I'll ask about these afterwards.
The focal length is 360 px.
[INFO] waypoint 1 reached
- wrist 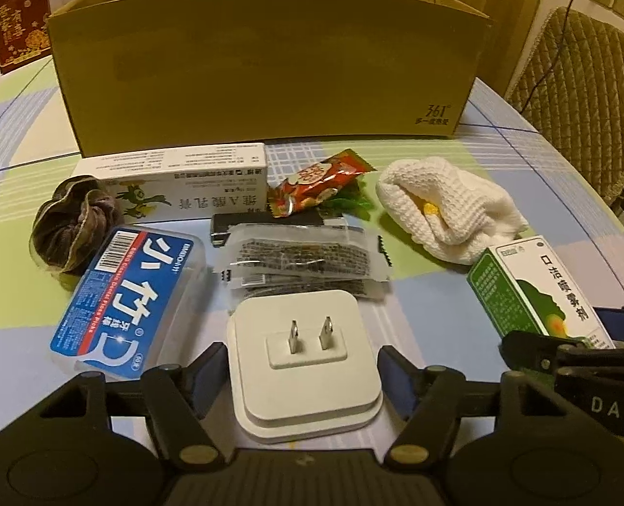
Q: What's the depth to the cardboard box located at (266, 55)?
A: Close to 22.0 cm.
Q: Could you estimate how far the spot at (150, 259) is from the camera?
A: About 15.9 cm from the camera.
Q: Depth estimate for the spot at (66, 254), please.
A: About 15.3 cm.
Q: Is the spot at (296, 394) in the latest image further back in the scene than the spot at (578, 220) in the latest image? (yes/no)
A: No.
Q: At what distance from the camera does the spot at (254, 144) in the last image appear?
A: Around 21.7 cm.
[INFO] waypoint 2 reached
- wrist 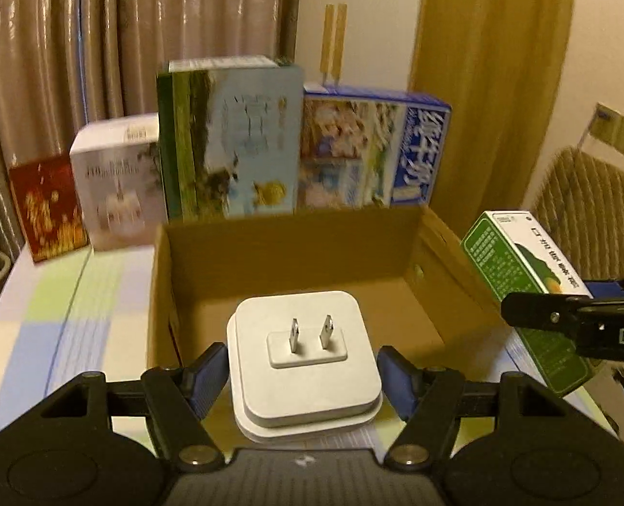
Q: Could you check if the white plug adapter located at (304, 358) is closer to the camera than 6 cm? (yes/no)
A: No.
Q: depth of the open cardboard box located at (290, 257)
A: Approximately 44.9 cm.
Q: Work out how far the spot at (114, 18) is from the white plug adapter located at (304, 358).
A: I get 140.0 cm.
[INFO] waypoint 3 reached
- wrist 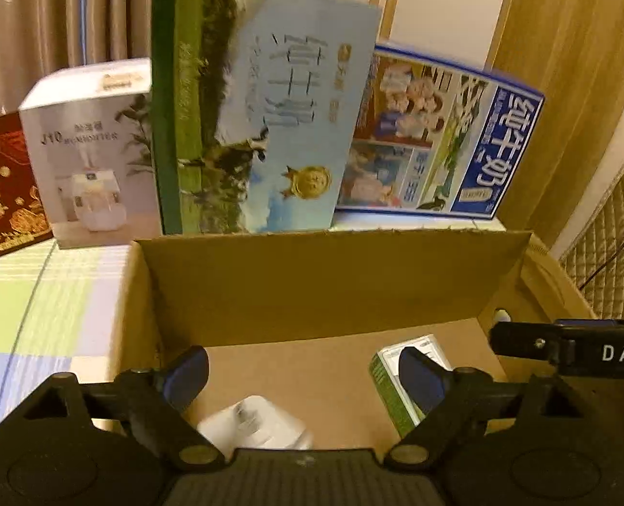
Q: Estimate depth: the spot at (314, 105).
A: About 32.9 cm from the camera.
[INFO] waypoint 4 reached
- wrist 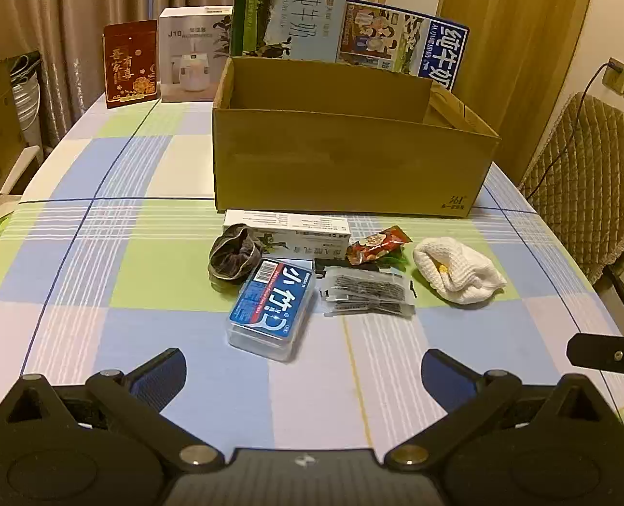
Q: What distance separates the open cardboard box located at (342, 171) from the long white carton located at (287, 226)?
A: The distance is about 9.6 cm.
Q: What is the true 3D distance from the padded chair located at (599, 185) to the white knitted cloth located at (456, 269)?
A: Roughly 75.3 cm.
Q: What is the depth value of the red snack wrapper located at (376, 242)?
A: The camera is 37.3 cm from the red snack wrapper located at (376, 242).
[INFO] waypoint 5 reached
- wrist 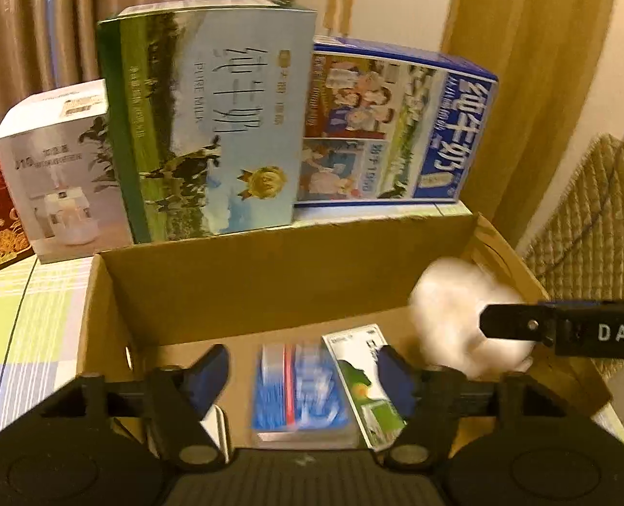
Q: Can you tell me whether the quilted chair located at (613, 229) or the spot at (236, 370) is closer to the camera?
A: It looks like the spot at (236, 370) is nearer.
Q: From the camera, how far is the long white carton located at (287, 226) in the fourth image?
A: 35.2 cm from the camera.
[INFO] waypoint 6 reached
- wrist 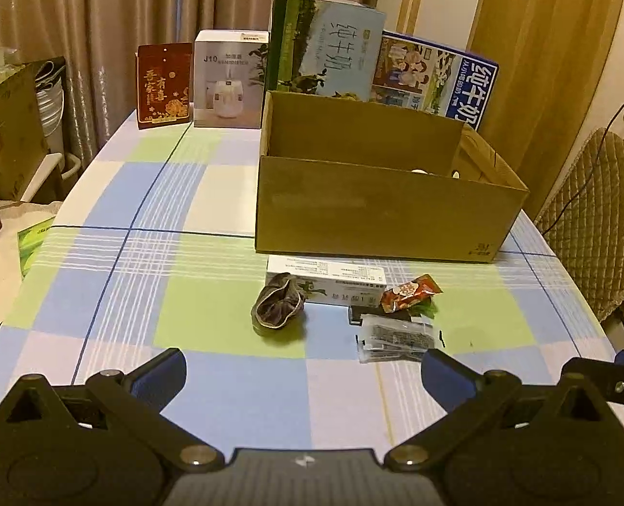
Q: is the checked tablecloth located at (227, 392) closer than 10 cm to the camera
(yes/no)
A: No.
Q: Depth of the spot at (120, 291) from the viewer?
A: 35.6 cm, roughly.
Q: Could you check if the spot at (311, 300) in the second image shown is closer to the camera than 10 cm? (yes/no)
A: No.
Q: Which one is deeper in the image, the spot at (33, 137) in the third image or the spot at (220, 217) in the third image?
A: I'd go with the spot at (220, 217) in the third image.
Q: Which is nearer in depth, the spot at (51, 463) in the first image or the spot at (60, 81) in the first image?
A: Looks like the spot at (51, 463) in the first image.
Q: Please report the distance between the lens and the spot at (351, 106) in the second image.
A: Its depth is about 55.0 cm.
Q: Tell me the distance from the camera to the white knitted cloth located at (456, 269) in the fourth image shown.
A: Estimated at 33.2 cm.
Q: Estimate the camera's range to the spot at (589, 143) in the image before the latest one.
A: Roughly 62.8 cm from the viewpoint.
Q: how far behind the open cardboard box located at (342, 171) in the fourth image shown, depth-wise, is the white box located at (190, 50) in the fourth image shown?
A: Around 17.0 cm deeper.
